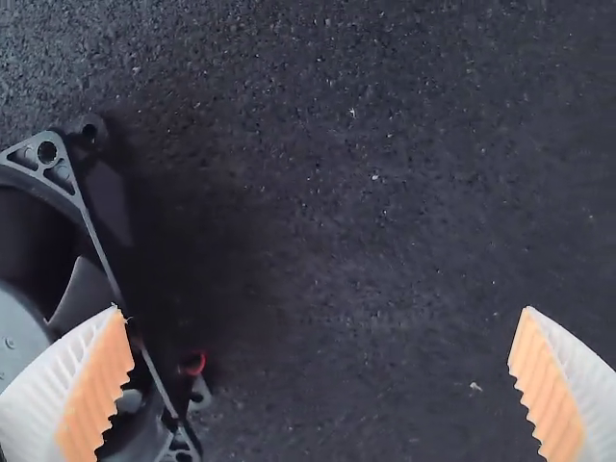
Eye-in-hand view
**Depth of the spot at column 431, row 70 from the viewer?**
~12.8 centimeters

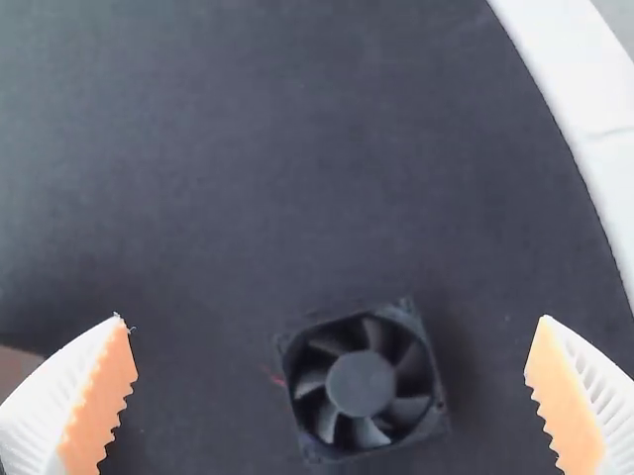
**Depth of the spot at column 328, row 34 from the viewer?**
~45.8 centimeters

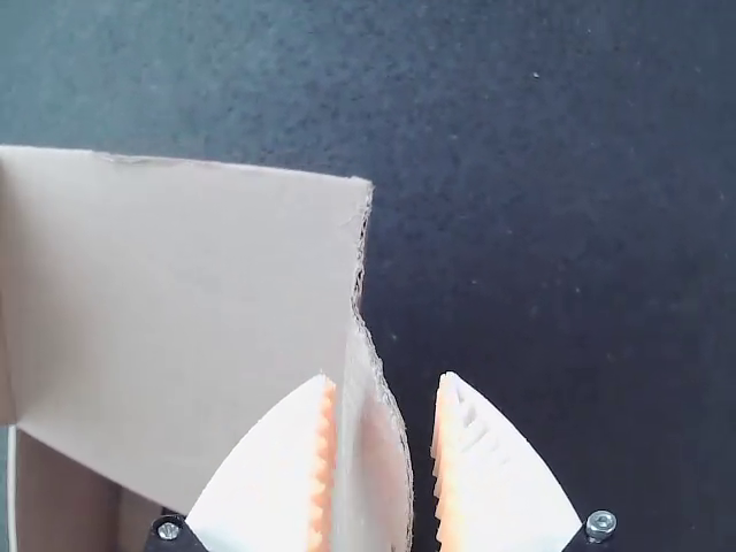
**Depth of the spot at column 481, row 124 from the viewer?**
~28.6 centimeters

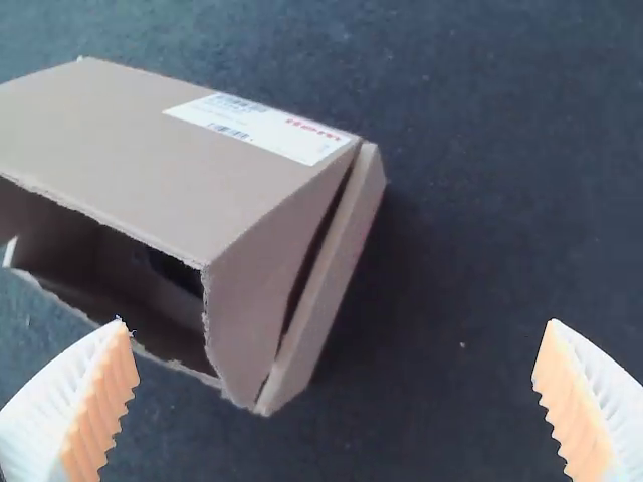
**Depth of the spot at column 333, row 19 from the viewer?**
~33.6 centimeters

